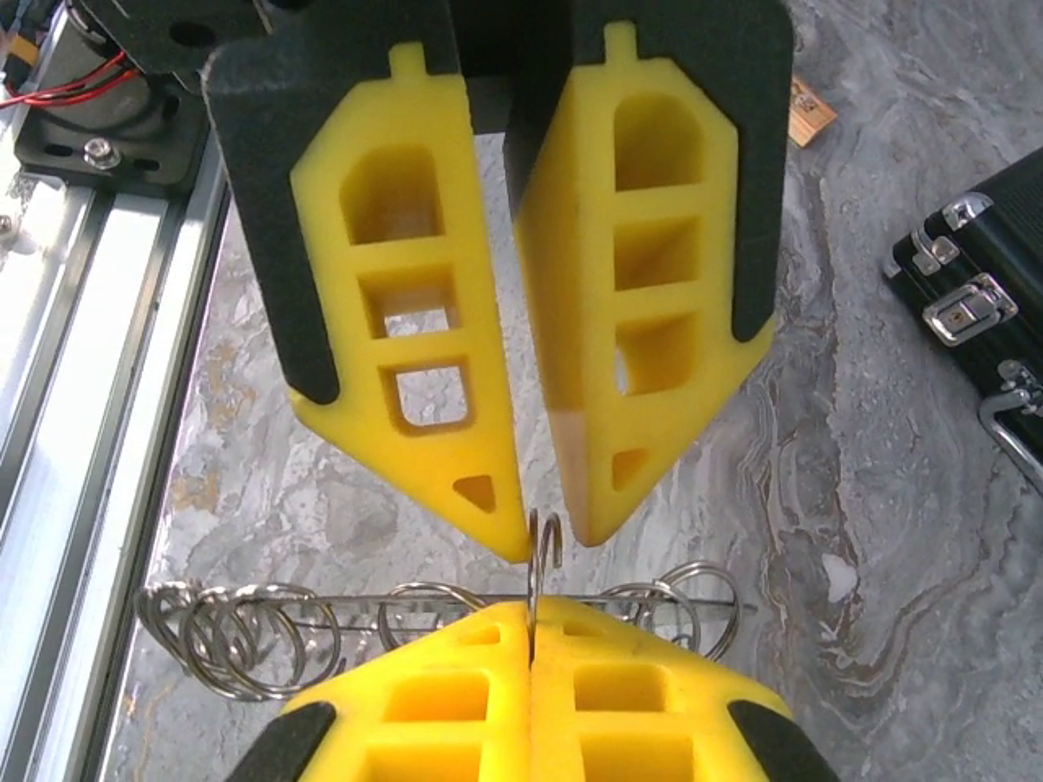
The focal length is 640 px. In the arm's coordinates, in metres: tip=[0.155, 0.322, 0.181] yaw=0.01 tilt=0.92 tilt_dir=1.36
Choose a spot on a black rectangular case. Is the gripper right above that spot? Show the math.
Black rectangular case: pixel (965, 269)
Going straight down, the gripper lands at: (412, 674)
Offset right in the picture ≈ 0.267 m
Offset up in the picture ≈ 0.186 m
Picture right, in the arm's axes = (cos(yaw), sin(yaw)) = (cos(0.01), sin(0.01)) = (1.000, 0.010)
Picture up, in the arm's axes = (-sin(yaw), cos(yaw)) = (-0.010, 1.000)
Move = offset right × picture right + offset up × picture up = 0.267 × (1.000, 0.010) + 0.186 × (-0.010, 1.000) = (0.265, 0.189) m
Goal = tip + move = (0.155, 0.322) + (0.265, 0.189) = (0.420, 0.511) m
Length of the move = √(0.265² + 0.189²) = 0.325 m
Lined up (within 0.02 m)? 0.325 ≥ 0.02, so no
